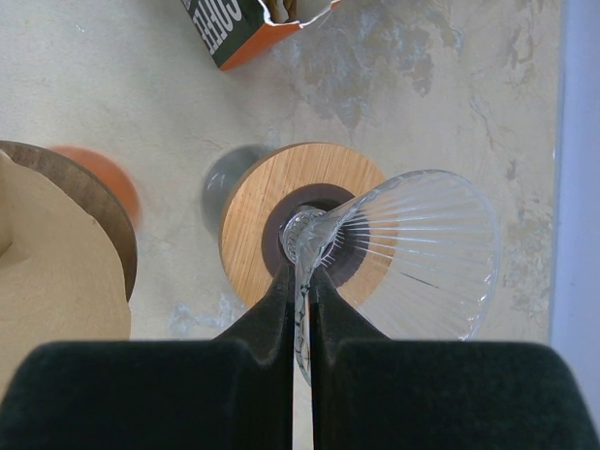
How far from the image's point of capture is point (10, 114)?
25.9cm

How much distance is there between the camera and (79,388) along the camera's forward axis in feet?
0.105

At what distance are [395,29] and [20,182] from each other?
33.8 cm

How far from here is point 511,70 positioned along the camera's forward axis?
0.399 m

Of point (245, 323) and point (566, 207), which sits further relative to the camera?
point (566, 207)

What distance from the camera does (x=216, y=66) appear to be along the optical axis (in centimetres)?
29.8

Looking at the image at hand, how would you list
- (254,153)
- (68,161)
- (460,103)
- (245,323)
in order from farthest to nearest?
(460,103) > (254,153) > (68,161) > (245,323)

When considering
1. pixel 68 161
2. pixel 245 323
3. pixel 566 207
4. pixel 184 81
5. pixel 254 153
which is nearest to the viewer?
pixel 245 323

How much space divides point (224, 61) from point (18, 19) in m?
0.132

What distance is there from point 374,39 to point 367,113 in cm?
6.4

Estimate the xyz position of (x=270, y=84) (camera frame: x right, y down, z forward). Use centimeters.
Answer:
(-2.4, -11.5, 31.5)

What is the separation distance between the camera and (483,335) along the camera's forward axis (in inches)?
18.68

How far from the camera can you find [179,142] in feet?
0.986

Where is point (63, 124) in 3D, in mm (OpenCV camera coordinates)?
(-168, -71, 271)

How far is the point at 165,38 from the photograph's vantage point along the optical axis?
0.281m

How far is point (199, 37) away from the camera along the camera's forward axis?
28.9cm

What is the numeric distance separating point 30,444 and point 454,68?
0.421 metres

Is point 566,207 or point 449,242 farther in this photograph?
point 566,207

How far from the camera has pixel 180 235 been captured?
1.039 feet

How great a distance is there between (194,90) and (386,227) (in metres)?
0.200

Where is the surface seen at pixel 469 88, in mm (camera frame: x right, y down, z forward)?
(173, -139, 385)

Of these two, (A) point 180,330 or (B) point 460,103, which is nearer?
(A) point 180,330

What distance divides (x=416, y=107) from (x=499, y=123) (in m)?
0.112
